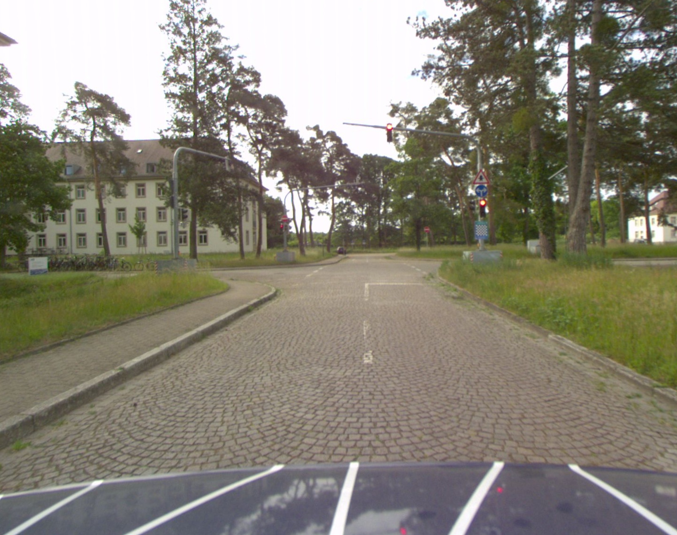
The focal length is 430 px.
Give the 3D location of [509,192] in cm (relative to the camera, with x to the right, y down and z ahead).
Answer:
(2027, -882, 4907)

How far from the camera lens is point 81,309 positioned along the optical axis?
10186mm

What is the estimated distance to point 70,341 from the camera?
7.24m

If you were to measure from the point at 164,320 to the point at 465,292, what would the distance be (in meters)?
8.90

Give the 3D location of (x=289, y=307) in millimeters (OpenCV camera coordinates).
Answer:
(-1313, 1099, 12213)

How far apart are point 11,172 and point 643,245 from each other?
48.0 meters

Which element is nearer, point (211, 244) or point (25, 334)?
point (25, 334)

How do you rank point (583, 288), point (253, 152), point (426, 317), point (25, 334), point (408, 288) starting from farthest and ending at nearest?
1. point (253, 152)
2. point (408, 288)
3. point (426, 317)
4. point (583, 288)
5. point (25, 334)

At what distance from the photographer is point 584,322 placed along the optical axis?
7062 mm

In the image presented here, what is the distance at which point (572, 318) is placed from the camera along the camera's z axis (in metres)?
7.38

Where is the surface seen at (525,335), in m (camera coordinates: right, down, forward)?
(3.55, 1.27, 7.96)

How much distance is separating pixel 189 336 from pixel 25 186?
30837mm

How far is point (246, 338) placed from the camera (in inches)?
329

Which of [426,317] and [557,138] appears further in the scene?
[557,138]

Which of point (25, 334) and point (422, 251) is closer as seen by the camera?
point (25, 334)

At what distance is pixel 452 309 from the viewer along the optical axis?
1096 cm

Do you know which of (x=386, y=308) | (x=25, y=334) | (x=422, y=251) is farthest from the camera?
(x=422, y=251)

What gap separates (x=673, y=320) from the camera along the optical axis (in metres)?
5.51

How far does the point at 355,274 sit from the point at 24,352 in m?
17.3

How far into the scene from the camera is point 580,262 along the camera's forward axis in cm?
1599

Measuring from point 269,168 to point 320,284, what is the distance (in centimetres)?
2197

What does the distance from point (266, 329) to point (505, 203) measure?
37.0m

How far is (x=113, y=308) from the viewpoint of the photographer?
32.8 feet
